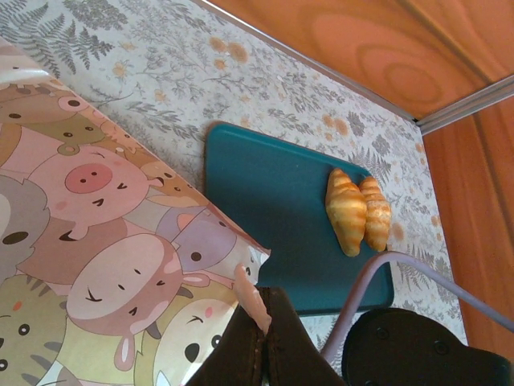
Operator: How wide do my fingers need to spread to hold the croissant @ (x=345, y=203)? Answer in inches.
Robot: 2.6
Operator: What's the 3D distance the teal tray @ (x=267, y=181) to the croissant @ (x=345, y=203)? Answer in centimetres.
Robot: 13.7
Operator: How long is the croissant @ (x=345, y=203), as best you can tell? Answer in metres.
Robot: 0.130
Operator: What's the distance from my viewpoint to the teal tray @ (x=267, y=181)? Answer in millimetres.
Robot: 485
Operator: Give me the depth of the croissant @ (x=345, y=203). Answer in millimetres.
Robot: 512
